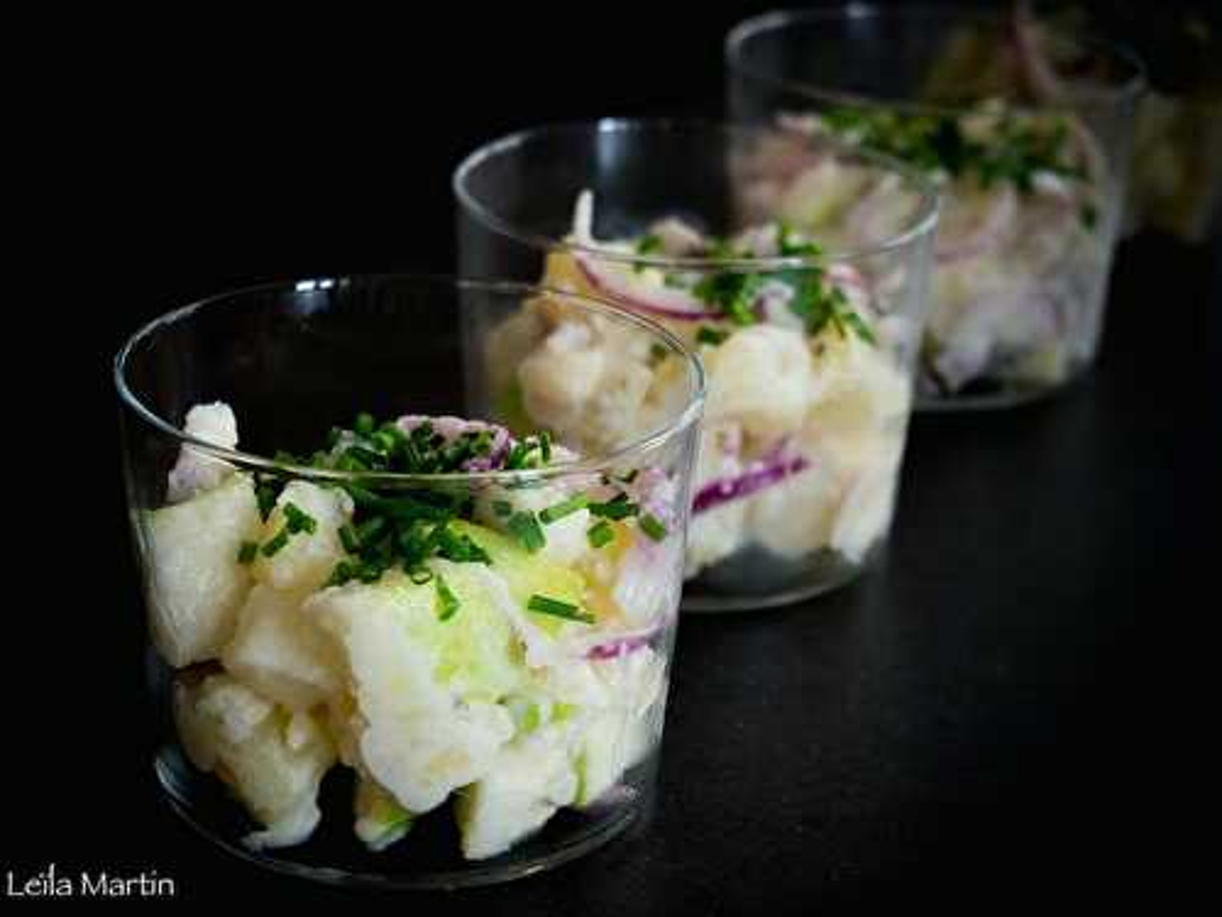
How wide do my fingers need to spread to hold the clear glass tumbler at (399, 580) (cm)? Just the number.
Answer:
8.1
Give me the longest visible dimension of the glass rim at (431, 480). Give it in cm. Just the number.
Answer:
8.4
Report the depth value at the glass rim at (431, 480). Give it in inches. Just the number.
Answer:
19.1
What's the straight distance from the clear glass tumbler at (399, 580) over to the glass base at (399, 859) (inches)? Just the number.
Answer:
1.8
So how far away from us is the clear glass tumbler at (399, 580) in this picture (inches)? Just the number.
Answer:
19.1
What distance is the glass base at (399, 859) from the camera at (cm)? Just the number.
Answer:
50.5
